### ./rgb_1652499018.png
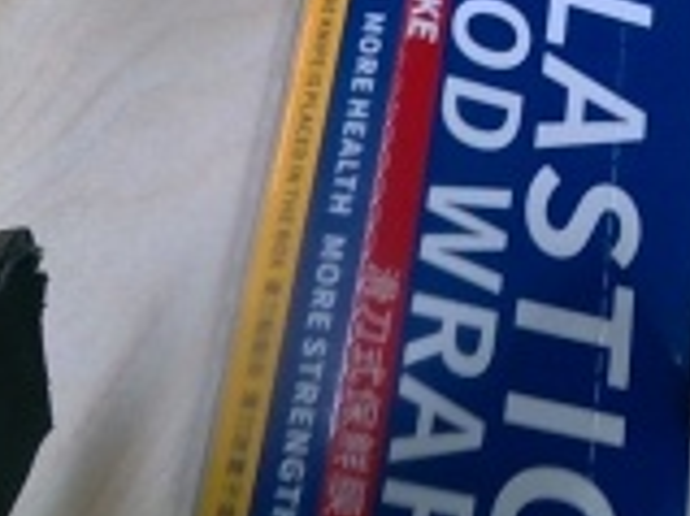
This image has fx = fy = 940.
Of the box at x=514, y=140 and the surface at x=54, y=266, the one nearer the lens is the box at x=514, y=140.
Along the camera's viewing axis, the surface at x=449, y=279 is 8.9 cm out.
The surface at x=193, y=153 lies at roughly 15.7 cm from the camera.
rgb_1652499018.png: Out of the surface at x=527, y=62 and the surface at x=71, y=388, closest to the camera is the surface at x=527, y=62.
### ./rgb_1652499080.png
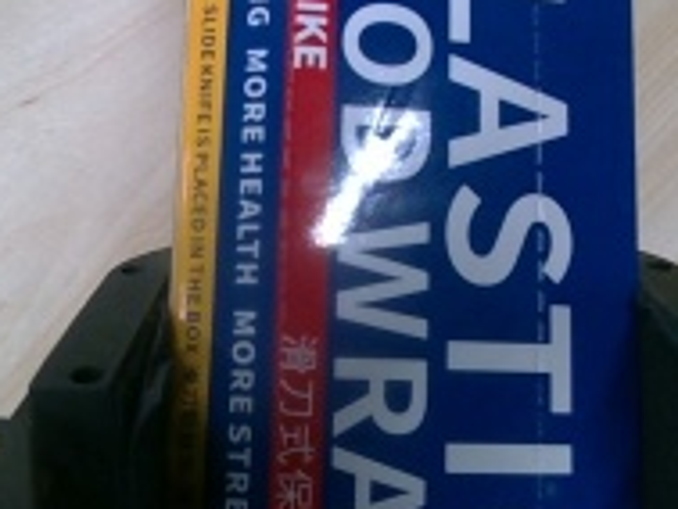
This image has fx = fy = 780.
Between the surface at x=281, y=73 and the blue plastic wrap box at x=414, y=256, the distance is 2.7 cm.
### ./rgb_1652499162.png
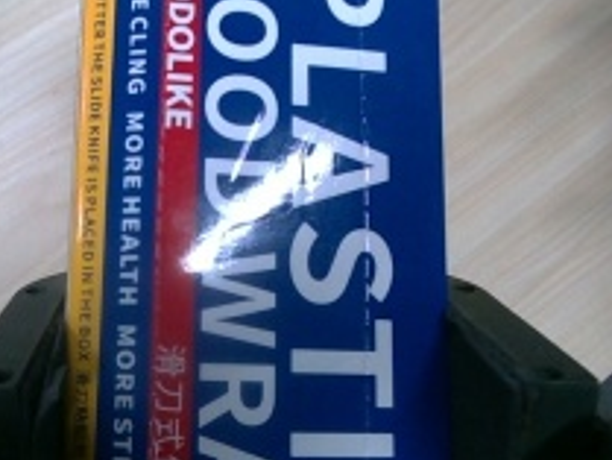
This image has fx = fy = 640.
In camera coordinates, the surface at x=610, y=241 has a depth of 39.2 cm.
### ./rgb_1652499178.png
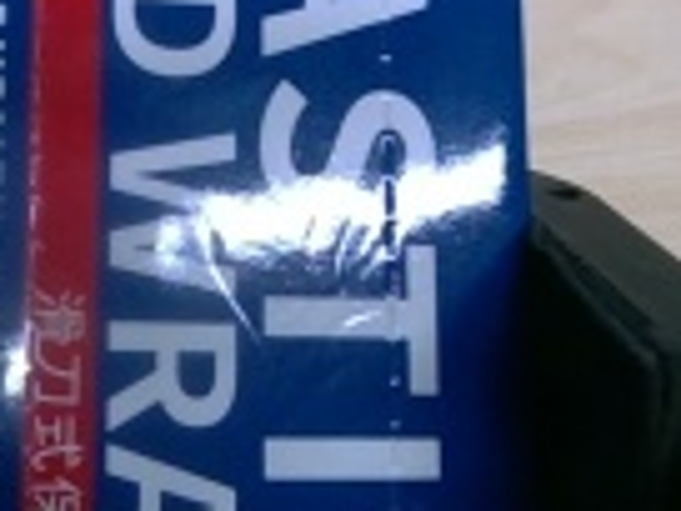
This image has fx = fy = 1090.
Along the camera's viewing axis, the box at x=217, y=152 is 9.0 cm out.
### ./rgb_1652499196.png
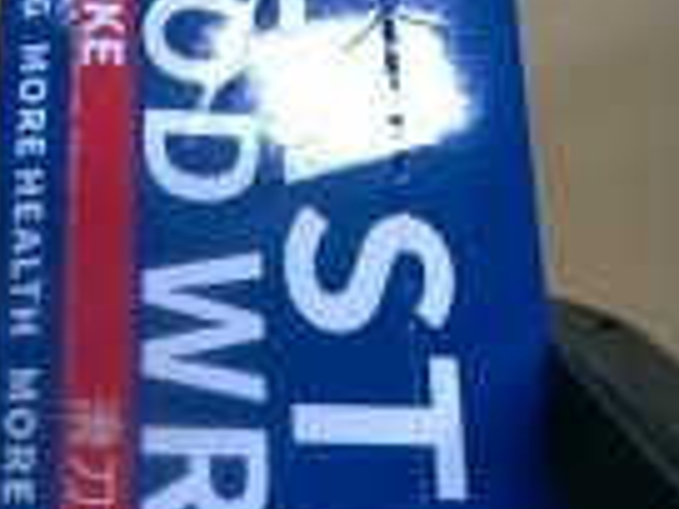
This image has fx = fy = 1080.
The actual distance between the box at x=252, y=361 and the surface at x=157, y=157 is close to 1.9 cm.
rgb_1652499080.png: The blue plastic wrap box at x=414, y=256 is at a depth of 9.0 cm.
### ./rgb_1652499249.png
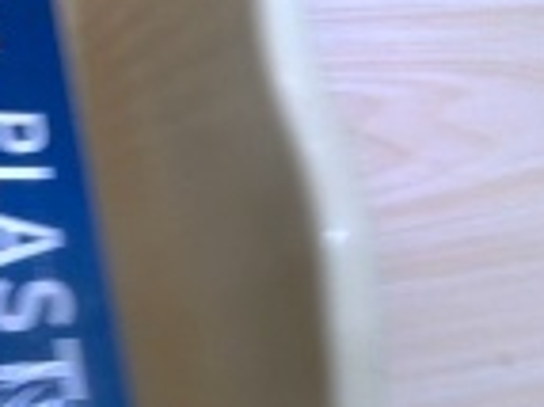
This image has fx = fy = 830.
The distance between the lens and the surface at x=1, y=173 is 15.6 cm.
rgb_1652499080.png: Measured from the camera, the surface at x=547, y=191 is 9.4 cm away.
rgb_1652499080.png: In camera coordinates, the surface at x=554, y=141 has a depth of 9.5 cm.
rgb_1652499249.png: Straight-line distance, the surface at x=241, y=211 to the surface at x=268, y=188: 1.1 cm.
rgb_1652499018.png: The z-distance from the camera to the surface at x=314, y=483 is 8.2 cm.
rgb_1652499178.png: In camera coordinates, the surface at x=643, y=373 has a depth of 8.1 cm.
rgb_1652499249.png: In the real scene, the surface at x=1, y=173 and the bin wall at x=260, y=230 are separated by 5.2 cm, point to point.
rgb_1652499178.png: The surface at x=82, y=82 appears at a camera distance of 8.7 cm.
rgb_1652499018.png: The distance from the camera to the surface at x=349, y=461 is 8.3 cm.
